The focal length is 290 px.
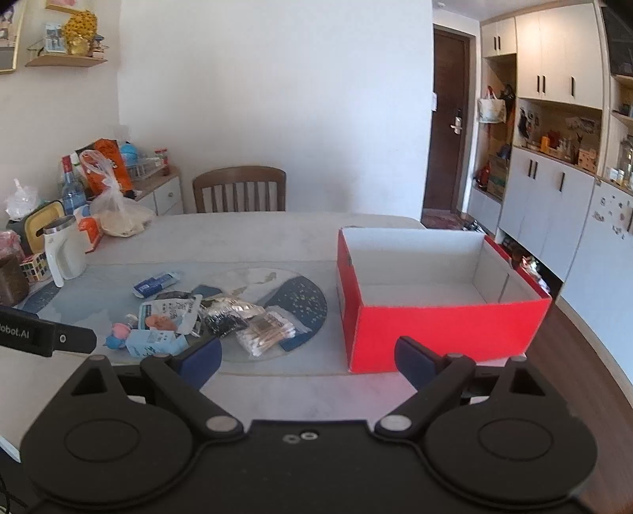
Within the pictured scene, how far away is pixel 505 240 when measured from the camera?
6.894 ft

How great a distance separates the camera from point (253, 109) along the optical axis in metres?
1.226

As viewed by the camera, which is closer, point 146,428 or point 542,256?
point 146,428

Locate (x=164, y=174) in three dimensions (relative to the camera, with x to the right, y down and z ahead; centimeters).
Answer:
(-71.1, -43.9, 129.4)

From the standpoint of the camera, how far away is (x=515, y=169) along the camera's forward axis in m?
1.845

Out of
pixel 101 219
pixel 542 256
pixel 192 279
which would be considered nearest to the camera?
pixel 192 279

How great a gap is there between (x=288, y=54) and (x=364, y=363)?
52.76 inches

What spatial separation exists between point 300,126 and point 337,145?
0.638 feet

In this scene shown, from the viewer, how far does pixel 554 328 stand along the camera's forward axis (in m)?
1.270

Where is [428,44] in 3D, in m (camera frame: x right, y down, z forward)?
(0.583, -1.048, 1.021)

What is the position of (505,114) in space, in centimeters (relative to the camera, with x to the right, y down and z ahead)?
(171.5, -128.0, 184.9)

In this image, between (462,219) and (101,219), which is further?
(462,219)

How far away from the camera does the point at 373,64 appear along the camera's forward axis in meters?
1.103

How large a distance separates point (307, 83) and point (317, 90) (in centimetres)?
6.0

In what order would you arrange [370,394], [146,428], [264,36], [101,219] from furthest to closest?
[264,36], [101,219], [370,394], [146,428]

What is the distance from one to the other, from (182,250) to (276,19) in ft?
3.879

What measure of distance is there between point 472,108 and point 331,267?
104.80 inches

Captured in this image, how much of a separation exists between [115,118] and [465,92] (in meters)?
2.882

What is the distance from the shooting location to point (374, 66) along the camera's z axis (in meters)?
1.108

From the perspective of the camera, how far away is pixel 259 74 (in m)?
1.142

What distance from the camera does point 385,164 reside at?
133.1 cm

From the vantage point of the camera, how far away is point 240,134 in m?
1.289

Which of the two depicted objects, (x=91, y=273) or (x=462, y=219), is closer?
(x=91, y=273)
